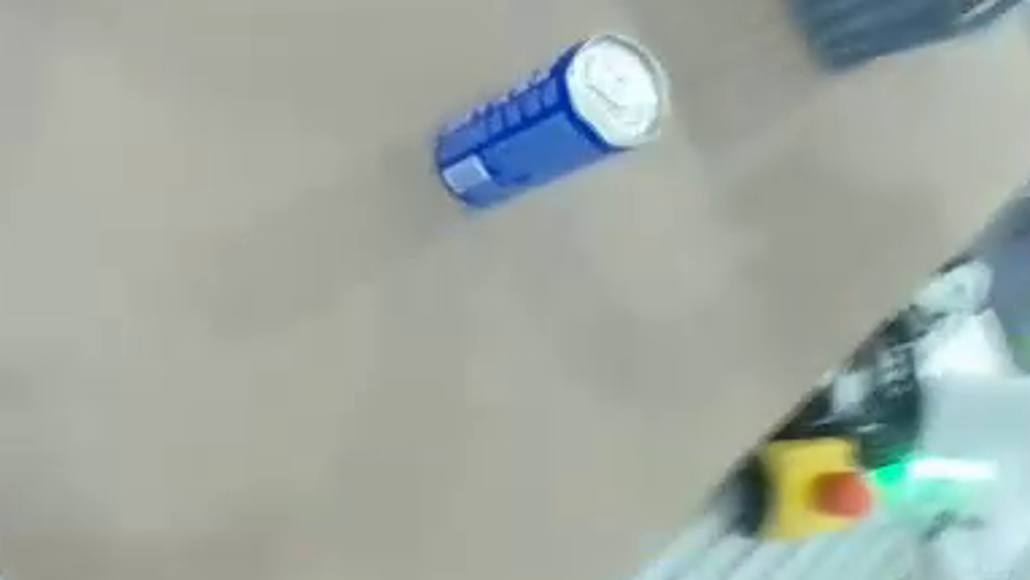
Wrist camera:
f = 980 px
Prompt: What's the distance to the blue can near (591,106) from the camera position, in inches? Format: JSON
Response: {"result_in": 15.9}

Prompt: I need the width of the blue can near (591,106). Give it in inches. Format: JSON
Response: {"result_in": 1.8}

